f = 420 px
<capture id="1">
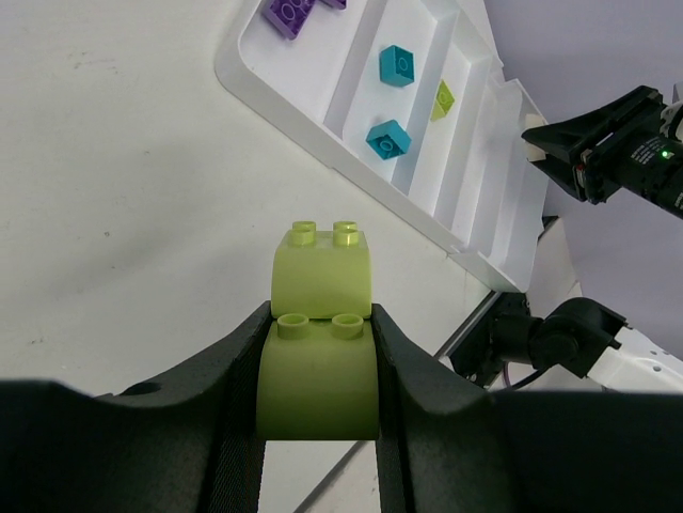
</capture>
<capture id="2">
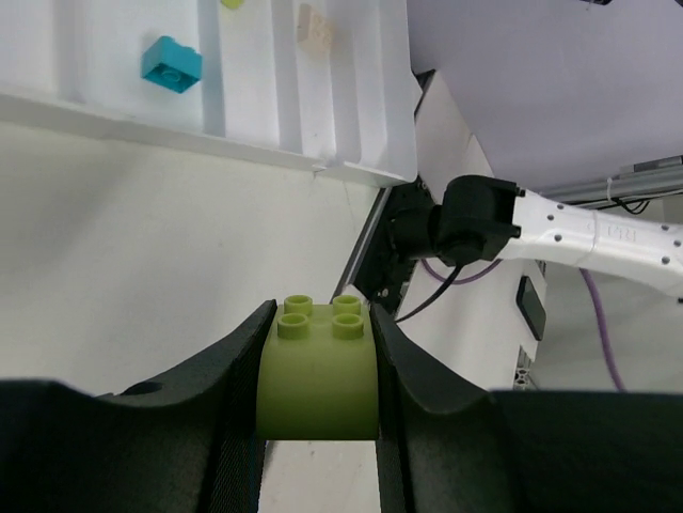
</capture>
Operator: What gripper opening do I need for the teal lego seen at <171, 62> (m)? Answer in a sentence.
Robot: To grasp the teal lego seen at <171, 62>, the gripper must open about 0.042 meters.
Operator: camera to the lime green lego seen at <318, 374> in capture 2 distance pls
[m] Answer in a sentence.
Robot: The range from the camera to the lime green lego seen at <318, 374> in capture 2 is 0.107 meters.
